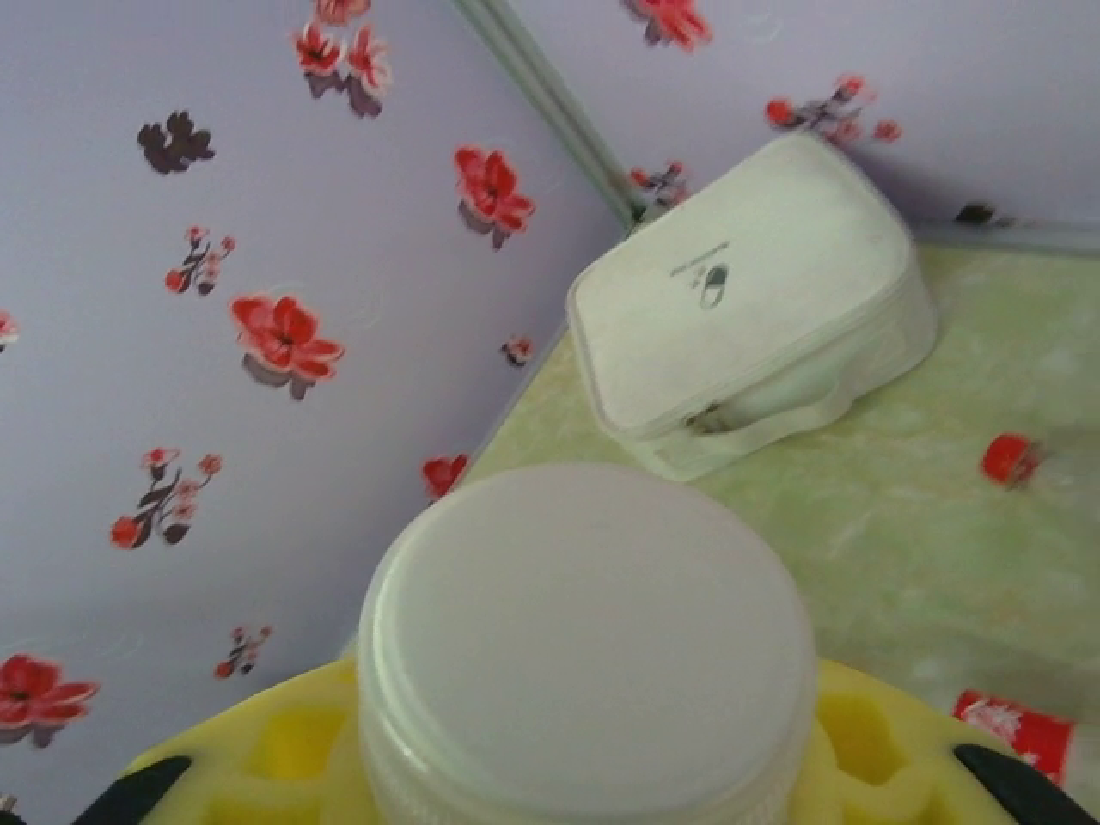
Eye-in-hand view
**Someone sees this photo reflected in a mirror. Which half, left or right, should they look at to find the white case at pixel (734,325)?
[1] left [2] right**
[1] left

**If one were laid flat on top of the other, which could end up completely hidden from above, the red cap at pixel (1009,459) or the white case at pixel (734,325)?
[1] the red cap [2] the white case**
[1] the red cap

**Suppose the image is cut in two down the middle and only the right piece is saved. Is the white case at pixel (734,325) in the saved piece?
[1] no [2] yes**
[2] yes

